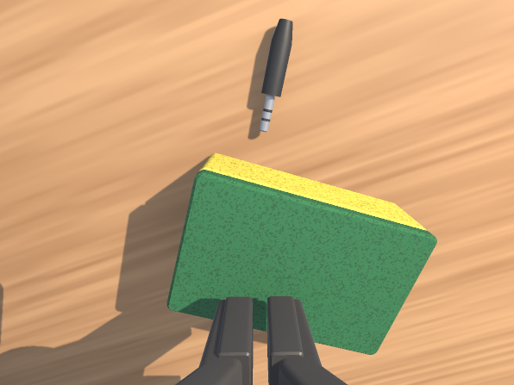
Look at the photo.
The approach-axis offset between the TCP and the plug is 3.8 cm.
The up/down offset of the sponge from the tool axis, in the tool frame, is 2.2 cm up.
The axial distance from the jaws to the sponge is 1.0 cm.
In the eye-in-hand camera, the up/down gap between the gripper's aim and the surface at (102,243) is 0.7 cm up.
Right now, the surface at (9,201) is 12.4 cm from the gripper tips.
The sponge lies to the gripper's right.
